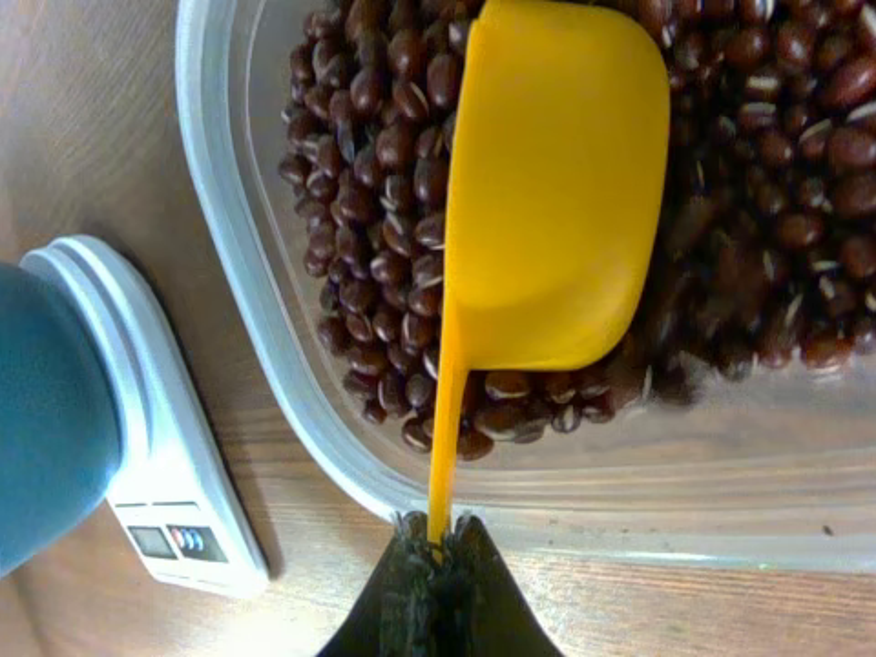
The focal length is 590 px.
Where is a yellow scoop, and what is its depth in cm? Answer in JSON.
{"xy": [559, 146], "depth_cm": 8.7}
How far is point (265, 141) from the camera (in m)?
0.123
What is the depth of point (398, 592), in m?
0.067
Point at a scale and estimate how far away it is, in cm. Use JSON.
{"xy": [174, 502], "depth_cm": 32.7}
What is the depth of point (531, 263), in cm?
8.9
